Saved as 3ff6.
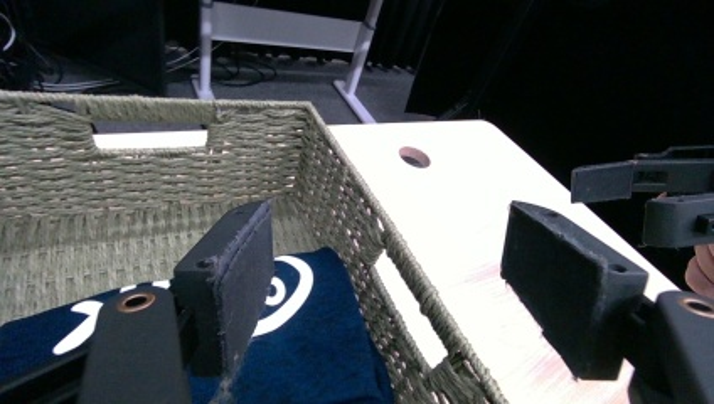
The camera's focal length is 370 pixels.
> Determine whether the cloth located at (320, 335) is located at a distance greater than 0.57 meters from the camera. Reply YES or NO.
NO
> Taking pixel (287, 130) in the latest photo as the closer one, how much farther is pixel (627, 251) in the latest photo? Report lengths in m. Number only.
0.190
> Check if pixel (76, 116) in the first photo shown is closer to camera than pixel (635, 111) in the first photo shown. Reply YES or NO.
YES
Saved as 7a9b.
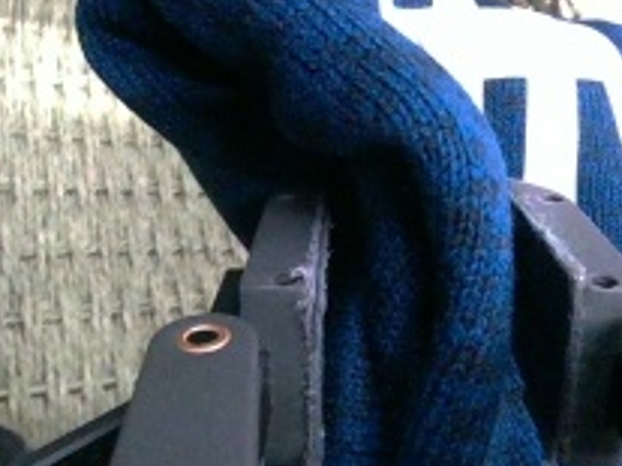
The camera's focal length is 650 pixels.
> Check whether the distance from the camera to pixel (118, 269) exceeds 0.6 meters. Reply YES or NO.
NO
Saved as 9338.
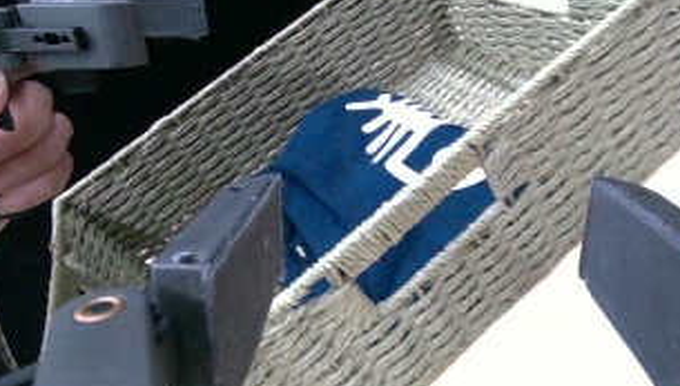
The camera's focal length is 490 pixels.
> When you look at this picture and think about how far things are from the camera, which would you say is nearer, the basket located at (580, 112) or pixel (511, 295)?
basket located at (580, 112)
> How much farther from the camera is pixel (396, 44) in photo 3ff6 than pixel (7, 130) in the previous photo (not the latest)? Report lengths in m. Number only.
2.225
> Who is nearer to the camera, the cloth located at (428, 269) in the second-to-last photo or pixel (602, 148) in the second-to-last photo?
cloth located at (428, 269) in the second-to-last photo
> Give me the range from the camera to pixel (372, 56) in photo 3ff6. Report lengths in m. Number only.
2.479
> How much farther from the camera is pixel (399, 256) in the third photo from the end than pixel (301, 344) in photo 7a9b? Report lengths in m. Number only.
0.153
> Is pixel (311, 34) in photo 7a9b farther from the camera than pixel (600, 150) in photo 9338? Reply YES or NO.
NO
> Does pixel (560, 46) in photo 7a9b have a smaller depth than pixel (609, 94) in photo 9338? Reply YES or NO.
YES
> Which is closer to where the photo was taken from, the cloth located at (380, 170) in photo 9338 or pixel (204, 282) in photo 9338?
pixel (204, 282) in photo 9338
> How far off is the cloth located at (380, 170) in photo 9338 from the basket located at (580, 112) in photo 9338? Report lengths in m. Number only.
0.137
